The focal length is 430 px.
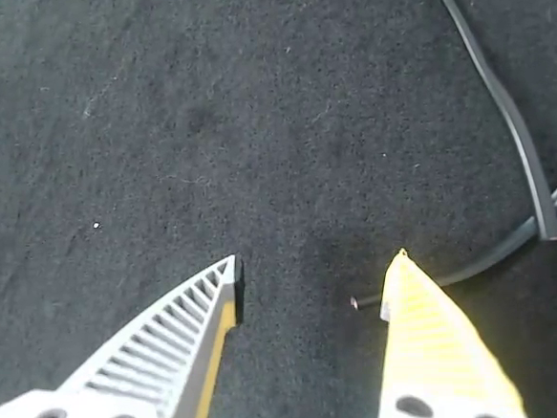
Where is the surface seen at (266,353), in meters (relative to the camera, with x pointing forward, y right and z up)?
(0.147, -0.004, -0.048)

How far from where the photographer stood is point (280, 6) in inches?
6.50

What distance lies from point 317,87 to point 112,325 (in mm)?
119

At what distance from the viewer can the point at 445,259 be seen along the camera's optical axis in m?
0.135

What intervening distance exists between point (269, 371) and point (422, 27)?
0.126 m

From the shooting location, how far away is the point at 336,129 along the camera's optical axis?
0.151 metres

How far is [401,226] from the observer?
0.459 ft

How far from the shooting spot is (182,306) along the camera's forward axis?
4.13 inches

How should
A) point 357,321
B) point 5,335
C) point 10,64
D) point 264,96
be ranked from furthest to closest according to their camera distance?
point 10,64 > point 5,335 > point 264,96 > point 357,321

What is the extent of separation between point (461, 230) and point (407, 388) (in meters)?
0.065

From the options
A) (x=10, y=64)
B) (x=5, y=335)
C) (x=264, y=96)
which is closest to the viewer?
(x=264, y=96)

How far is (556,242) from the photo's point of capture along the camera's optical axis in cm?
12.7

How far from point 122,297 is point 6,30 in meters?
0.151

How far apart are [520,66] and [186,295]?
0.396ft

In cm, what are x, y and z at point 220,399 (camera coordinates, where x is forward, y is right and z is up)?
(15.0, -2.0, -6.5)

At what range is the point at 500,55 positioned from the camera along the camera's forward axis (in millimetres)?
139

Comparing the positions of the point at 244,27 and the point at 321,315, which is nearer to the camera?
the point at 321,315

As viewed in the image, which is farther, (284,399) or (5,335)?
(5,335)

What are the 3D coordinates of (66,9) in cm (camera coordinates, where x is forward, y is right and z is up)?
(19.9, -10.0, 9.4)

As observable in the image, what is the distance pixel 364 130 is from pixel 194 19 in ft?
0.284

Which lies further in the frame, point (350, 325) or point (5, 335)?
point (5, 335)

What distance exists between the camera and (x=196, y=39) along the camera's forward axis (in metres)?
0.175

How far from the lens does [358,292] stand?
14.1cm
